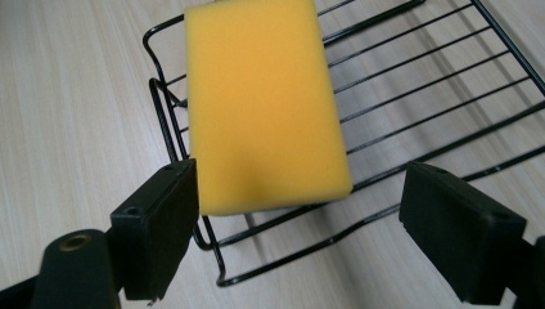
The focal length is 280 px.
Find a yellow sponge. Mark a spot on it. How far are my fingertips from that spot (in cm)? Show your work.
Where the fingertips would meet: pixel (294, 170), depth ≈ 11.2 cm
Yellow sponge: pixel (268, 146), depth ≈ 12.1 cm
Forward = object depth - fingertip depth = 12.1 - 11.2 = 0.9 cm
Right of the fingertips ≈ -1.1 cm
Down from the fingertips ≈ -1.0 cm
Total distance = √(forward² + right² + down²) = √(0.9² + (-1.1)² + (-1.0)²) = 1.7 cm
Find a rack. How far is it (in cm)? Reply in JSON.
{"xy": [400, 117], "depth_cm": 18.4}
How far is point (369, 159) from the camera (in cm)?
18.2
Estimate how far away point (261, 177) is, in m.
0.119
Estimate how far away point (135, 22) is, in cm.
24.1
